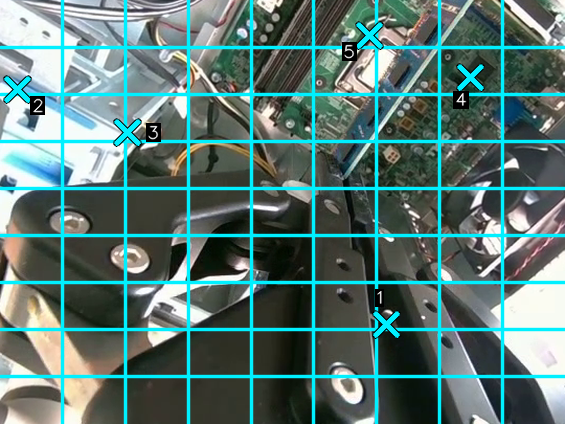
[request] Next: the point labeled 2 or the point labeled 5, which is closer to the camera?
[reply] the point labeled 2
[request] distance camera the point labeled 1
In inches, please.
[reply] 3.6 inches
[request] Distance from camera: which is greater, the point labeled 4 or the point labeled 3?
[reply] the point labeled 4
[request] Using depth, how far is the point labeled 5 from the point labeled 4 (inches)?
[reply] 3.6 inches
